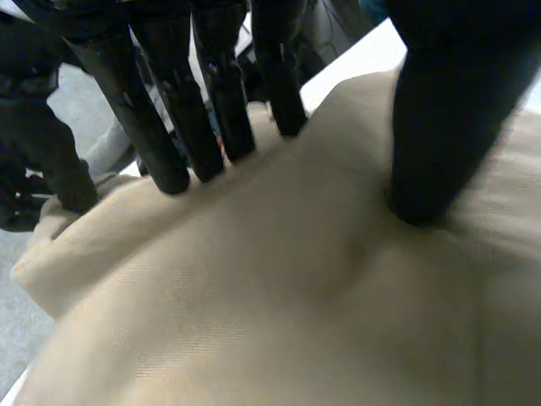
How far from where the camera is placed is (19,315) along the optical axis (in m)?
0.61

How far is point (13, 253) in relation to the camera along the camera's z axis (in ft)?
2.12

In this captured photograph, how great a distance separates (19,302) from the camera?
2.020 feet

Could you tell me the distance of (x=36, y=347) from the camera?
601mm
